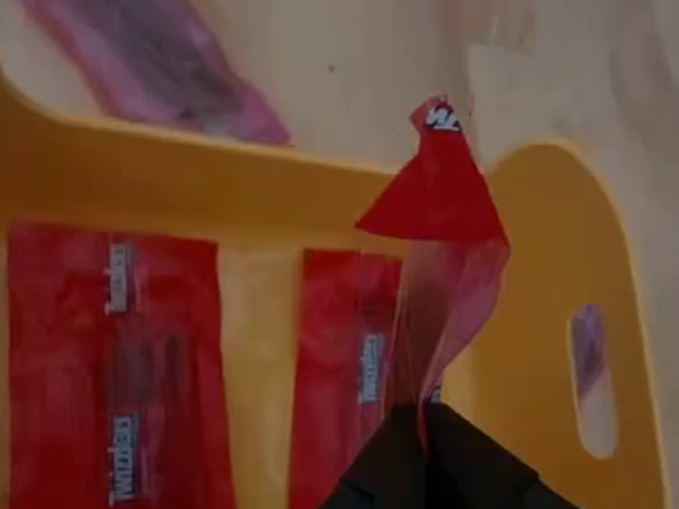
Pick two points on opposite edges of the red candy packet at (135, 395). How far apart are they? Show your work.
True size: about 6.1 cm
Edges: (11, 395), (223, 395)
Apparent size = 223 - 11 = 212 px
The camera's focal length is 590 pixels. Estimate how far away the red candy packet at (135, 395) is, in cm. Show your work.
Depth = focal length * true size / apparent size = 590 * 6.1 / 212 = 17.0 cm
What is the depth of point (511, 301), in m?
0.213
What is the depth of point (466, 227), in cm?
9.5
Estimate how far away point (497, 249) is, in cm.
9.4
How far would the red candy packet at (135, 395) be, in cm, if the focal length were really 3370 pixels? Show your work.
Depth = focal length * true size / apparent size = 3370 * 6.1 / 212 = 97.0 cm
